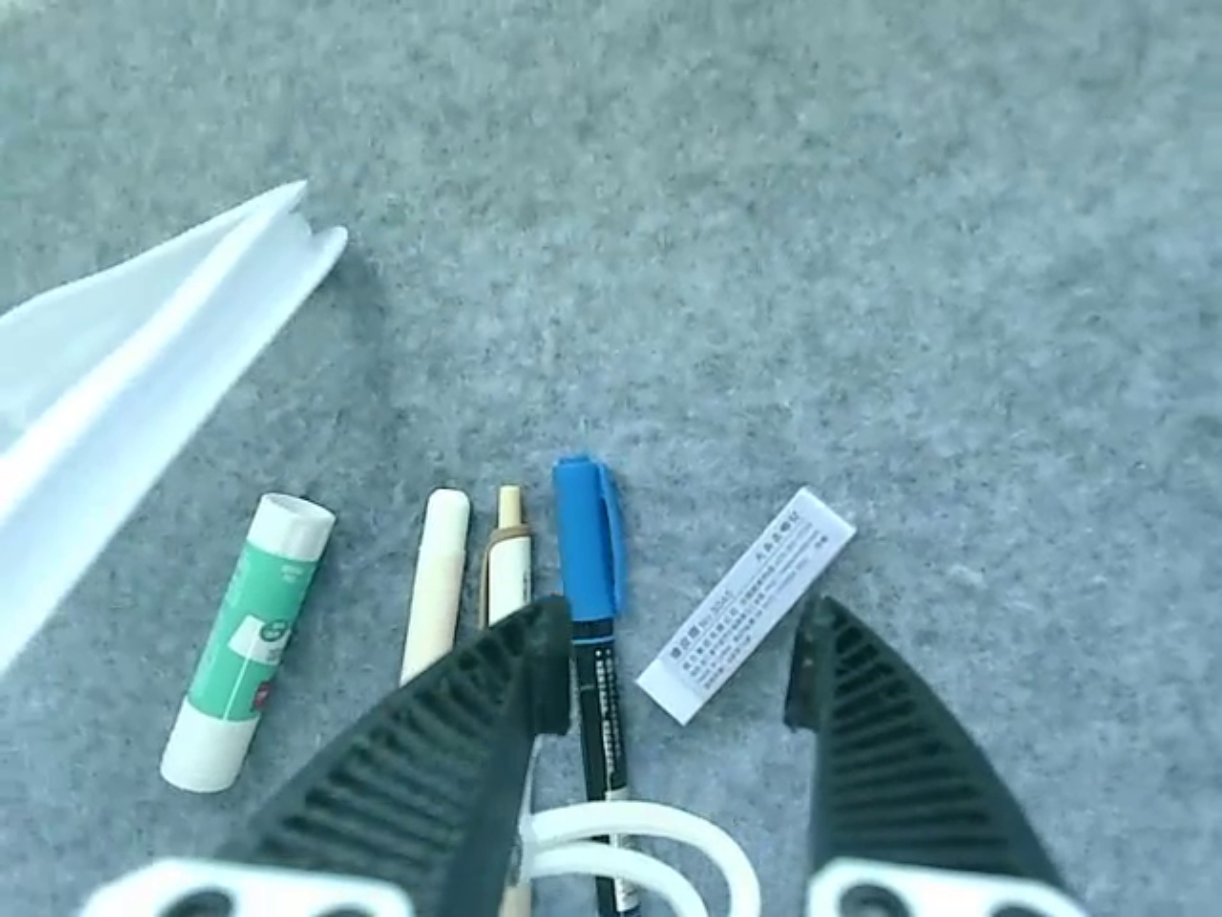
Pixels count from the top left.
Query: what depth is the beige pen at 506,566 at
No need to be exact. Tell me briefly.
Result: The beige pen at 506,566 sits about 0.22 m away.
Query: Work out how long the printed label is. No need to be exact. Tell me briefly.
Result: Around 0.06 m, longest side.
Query: Which is closer to where the photo was taken from, the printed label or the cream pen at 436,604? Tell me briefly.
Result: The nearer one is the printed label.
Query: Depth of the blue pen at 589,530 from the viewer? No need to be exact. Tell me briefly.
Result: Close to 0.21 m.
